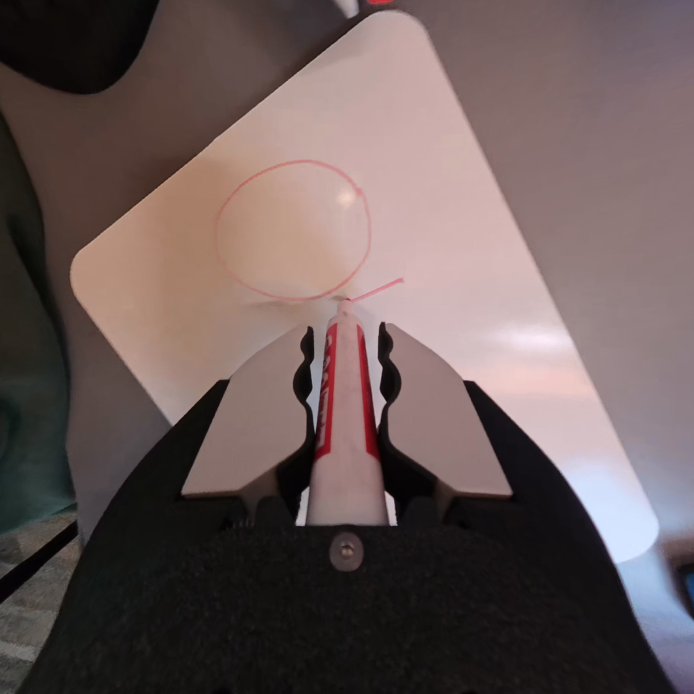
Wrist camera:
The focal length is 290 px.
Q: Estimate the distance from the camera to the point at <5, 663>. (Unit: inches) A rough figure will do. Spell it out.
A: fifty-nine inches
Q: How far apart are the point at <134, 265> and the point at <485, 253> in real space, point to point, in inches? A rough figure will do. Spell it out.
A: eight inches
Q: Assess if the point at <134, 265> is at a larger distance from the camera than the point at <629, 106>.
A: yep
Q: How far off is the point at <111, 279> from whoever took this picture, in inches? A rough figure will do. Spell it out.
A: seven inches
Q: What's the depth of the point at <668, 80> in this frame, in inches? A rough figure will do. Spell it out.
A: five inches
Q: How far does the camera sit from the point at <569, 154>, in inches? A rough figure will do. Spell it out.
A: five inches
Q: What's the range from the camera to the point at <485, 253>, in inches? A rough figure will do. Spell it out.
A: six inches
